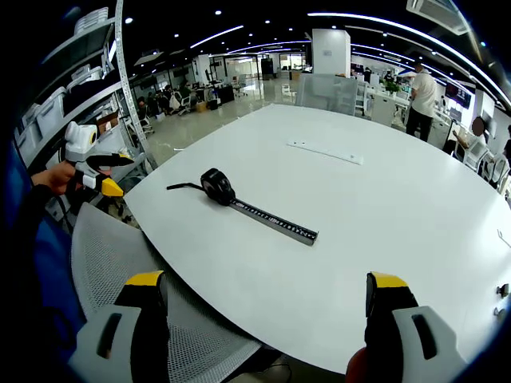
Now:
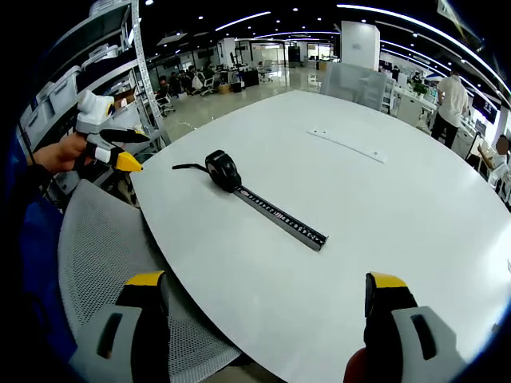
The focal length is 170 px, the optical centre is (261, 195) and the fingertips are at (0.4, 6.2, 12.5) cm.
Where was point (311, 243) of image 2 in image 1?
[305, 240]
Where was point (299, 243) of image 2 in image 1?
[293, 242]
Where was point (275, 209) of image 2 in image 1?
[269, 215]
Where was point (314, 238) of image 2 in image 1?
[307, 235]
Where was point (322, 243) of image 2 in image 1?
[314, 238]
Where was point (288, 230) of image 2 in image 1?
[283, 231]
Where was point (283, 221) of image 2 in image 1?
[278, 224]
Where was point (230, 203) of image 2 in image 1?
[226, 214]
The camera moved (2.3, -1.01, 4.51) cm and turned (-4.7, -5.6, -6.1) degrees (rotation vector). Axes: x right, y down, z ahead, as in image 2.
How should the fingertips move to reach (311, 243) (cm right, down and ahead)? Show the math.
Same point in image 1: (305, 240)
Lens distortion: too large to triangulate
Depth by eye ≈ 27.7 cm
Right of the camera ≈ 8.7 cm
Down from the camera ≈ 8.3 cm
From the fingertips = (right, down, depth) - fingertips = (8.7, 8.3, 27.7) - (0.4, 6.2, 12.5) = (8.3, 2.1, 15.2) cm
Between the fingers? no
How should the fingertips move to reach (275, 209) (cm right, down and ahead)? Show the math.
Same point in image 1: (269, 215)
Lens distortion: small
With the camera's turn undone = (269, 215) rotated by (4.7, 5.6, 6.1) degrees = (284, 203)
Parallax in x = 284 - 275 = 9 px, too small to triangulate
Depth by eye ≈ 33.6 cm
Right of the camera = (x - centre x) * depth / focal length = (275 - 261) * 33.6 / 170 = 2.8 cm
Down from the camera = (y - centre y) * depth / focal length = (209 - 195) * 33.6 / 170 = 2.8 cm
From the fingertips = (right, down, depth) - fingertips = (2.8, 2.8, 33.6) - (0.4, 6.2, 12.5) = (2.4, -3.4, 21.1) cm
Between the fingers? no
